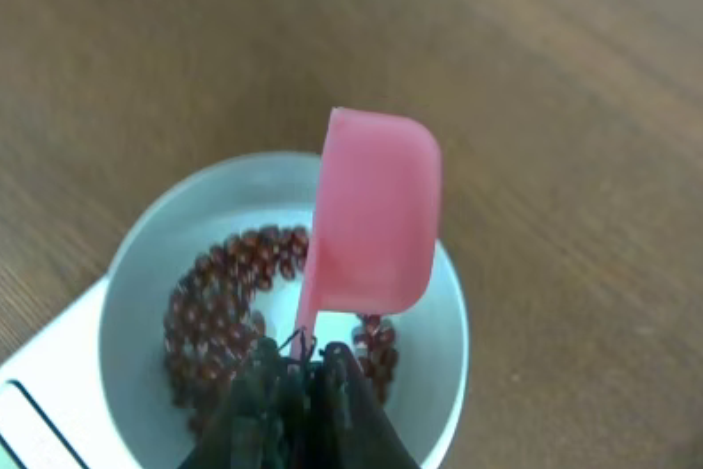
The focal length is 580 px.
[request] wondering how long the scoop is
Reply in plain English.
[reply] Looks like 3.9cm.
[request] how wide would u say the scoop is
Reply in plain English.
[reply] Close to 2.4cm.
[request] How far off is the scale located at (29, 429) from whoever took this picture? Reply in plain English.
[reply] Roughly 22.6cm.
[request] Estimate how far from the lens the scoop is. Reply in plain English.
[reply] That's 10.9cm.
